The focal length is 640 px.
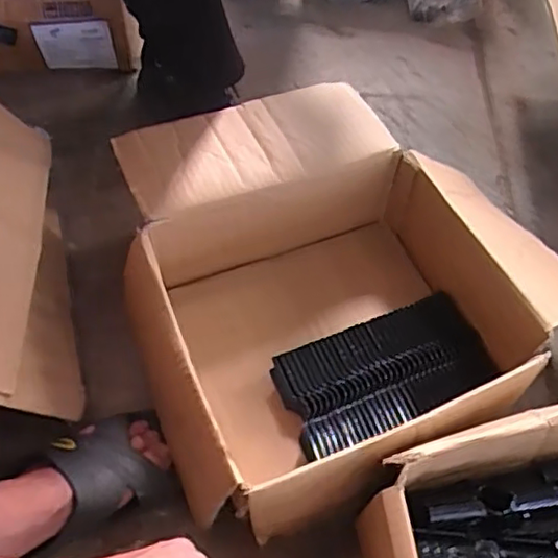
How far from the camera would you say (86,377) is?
0.725m

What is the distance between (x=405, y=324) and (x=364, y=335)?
0.048 meters

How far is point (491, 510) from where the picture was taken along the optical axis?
55.9 centimetres

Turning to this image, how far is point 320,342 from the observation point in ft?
2.321

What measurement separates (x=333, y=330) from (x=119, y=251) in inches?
11.07

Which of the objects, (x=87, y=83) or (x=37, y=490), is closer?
(x=37, y=490)

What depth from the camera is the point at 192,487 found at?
580 millimetres

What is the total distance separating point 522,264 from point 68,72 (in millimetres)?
688

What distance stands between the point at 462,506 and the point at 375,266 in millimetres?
315

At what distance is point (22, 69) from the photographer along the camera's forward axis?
3.034 ft

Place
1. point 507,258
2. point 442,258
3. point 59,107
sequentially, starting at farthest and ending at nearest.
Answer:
1. point 59,107
2. point 442,258
3. point 507,258

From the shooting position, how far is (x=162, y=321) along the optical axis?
0.600m

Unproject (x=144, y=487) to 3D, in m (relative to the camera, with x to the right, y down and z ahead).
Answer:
(-0.122, 0.192, 0.624)

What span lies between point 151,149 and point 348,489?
15.81 inches

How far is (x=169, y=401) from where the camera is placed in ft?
1.944

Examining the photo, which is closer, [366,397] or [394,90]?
[366,397]

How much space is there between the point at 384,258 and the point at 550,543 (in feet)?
1.198

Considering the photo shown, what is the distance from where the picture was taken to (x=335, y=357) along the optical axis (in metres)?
0.696

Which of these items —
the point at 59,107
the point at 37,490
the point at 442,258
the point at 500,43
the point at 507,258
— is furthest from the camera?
the point at 500,43

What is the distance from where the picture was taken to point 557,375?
73.4 centimetres

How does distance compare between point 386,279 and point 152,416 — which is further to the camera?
point 386,279

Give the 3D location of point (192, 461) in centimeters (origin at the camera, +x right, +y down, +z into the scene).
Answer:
(-7.3, 15.6, 57.7)

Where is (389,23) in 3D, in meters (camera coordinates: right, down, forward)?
(0.190, -0.441, 1.072)
